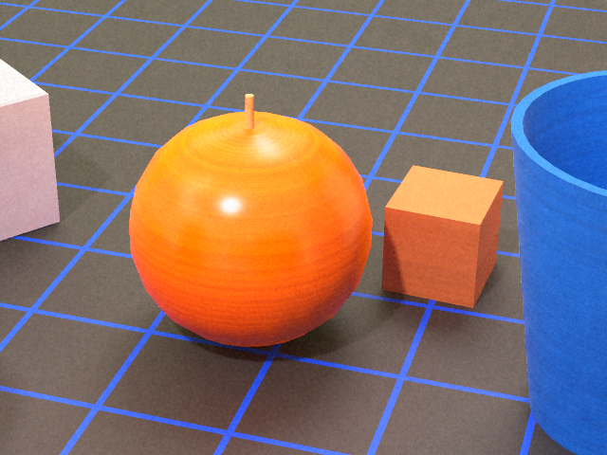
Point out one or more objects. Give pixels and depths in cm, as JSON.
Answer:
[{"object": "block", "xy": [441, 235], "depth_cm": 43.7}]

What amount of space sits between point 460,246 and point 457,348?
33 mm

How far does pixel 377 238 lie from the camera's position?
48.3 centimetres

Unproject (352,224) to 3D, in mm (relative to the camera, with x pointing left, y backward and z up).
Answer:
(-14, -400, 1)

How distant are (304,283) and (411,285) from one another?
67 mm

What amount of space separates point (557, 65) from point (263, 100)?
135 mm

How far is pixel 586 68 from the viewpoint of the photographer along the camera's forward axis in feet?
2.009

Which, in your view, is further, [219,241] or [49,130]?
[49,130]

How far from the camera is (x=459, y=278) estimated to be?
0.442 metres

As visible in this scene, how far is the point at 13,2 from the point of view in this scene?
0.676 m

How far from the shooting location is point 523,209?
1.181ft

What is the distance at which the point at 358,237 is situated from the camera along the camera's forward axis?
1.324 feet

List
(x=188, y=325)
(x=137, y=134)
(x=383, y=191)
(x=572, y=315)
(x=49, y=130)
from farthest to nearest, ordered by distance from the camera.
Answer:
(x=137, y=134) → (x=383, y=191) → (x=49, y=130) → (x=188, y=325) → (x=572, y=315)

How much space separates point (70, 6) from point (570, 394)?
1.258ft

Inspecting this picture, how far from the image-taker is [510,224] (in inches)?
19.38

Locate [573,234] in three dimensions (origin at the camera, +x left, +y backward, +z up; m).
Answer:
(-0.066, -0.341, -0.002)

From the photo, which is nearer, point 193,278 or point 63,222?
point 193,278

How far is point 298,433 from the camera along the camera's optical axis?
0.389 m
